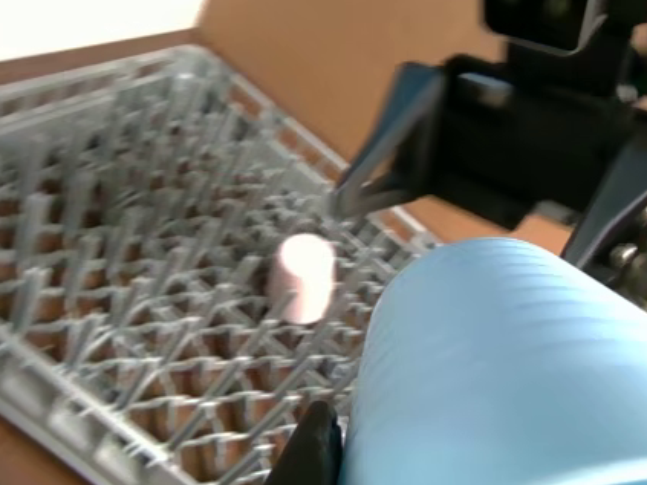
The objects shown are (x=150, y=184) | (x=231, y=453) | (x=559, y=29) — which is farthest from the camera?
(x=150, y=184)

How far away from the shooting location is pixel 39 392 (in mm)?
336

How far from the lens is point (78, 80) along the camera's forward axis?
0.532 metres

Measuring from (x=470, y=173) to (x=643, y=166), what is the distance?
0.077 metres

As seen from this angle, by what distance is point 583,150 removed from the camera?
19.6cm

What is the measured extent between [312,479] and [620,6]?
0.194 metres

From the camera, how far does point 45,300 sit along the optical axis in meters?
0.450

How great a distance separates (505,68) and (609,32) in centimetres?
4.1

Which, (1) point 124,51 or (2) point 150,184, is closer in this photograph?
(2) point 150,184

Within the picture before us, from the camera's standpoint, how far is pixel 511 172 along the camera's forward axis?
0.718 feet

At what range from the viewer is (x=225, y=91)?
71.8 cm

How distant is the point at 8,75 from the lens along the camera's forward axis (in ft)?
2.014

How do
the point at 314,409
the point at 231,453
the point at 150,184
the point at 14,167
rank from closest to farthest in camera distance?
1. the point at 314,409
2. the point at 231,453
3. the point at 14,167
4. the point at 150,184

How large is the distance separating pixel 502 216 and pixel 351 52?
696mm

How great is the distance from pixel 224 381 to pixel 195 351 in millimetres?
49

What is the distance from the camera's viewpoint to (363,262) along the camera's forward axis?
72.3cm

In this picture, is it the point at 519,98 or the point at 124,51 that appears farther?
the point at 124,51

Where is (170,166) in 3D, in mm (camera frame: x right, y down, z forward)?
(-190, -95, 630)

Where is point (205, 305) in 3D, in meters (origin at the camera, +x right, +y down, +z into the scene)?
(-0.124, 0.067, 0.531)

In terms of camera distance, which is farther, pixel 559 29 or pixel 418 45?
pixel 418 45

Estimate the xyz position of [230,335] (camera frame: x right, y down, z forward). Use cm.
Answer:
(-9.7, 9.8, 52.3)

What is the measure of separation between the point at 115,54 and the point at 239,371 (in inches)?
21.09

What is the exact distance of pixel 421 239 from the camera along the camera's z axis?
722 mm
